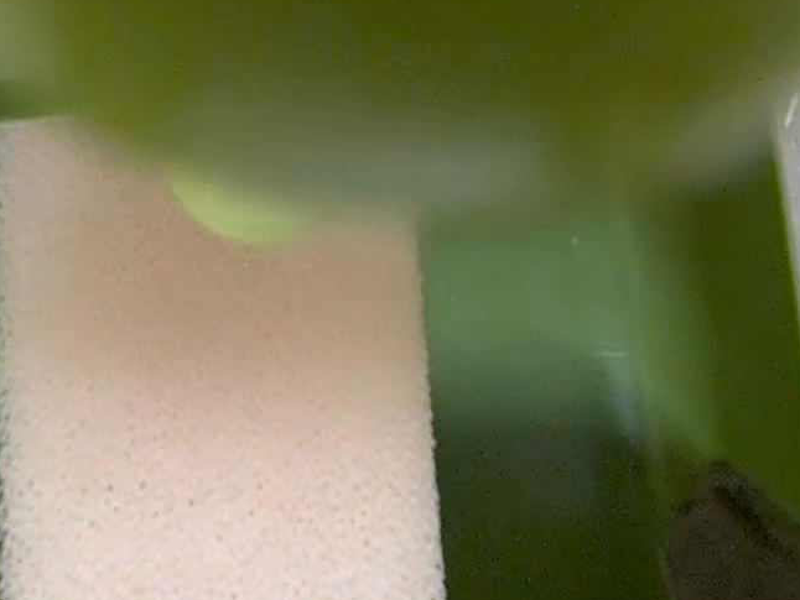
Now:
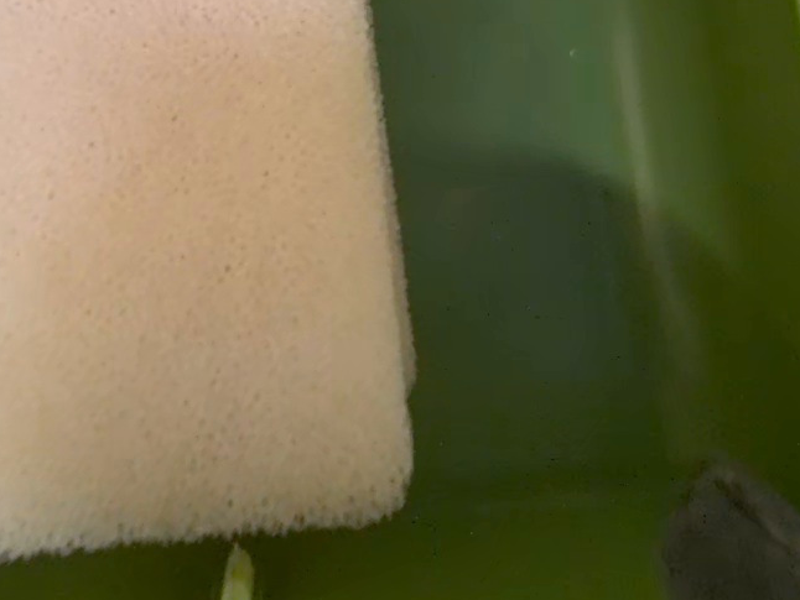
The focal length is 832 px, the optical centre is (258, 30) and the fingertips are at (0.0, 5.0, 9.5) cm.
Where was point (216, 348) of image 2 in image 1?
[278, 576]
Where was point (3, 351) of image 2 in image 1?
[82, 577]
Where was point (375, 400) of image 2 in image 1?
out of view
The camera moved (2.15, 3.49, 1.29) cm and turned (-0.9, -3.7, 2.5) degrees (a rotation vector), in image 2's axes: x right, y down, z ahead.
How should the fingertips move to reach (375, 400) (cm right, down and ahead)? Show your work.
In image 1: out of view, so can't triangulate
Depth by eye ≈ 12.1 cm
Right of the camera ≈ 1.7 cm
Down from the camera ≈ 5.0 cm
From the fingertips = (right, down, depth) − fingertips = (1.7, 5.0, 12.1) − (0.0, 5.0, 9.5) = (1.7, 0.0, 2.6) cm
Between the fingers? no
